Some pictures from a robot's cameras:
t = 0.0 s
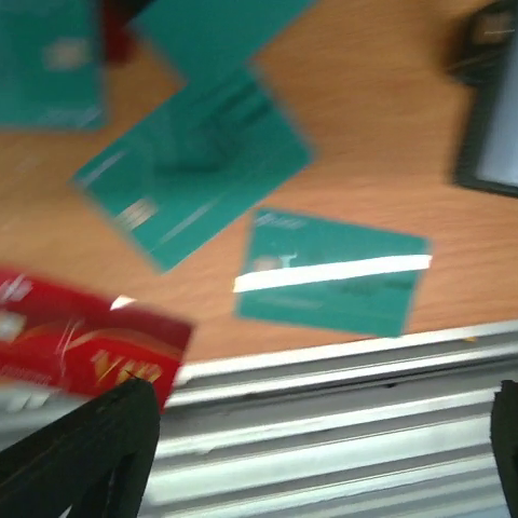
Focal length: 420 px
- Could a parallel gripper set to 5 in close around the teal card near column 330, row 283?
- yes
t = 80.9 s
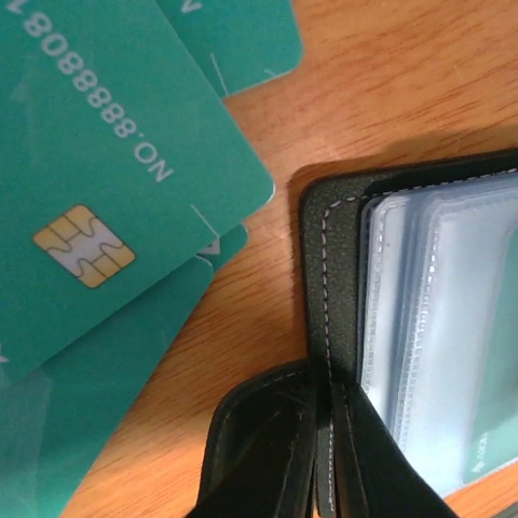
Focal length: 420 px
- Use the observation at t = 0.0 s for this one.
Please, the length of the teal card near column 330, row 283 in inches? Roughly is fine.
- Best guess, 3 in.
